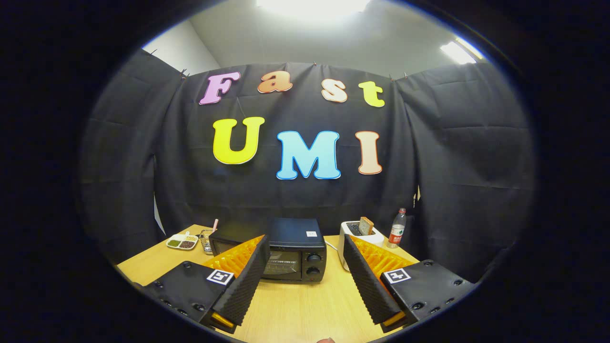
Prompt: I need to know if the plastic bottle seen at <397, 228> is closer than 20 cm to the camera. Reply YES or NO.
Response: NO.

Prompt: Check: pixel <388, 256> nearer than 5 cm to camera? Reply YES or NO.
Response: NO.

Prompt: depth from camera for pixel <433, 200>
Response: Approx. 57.5 cm.

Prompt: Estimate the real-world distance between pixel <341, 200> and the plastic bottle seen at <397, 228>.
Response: Approx. 37.9 cm.

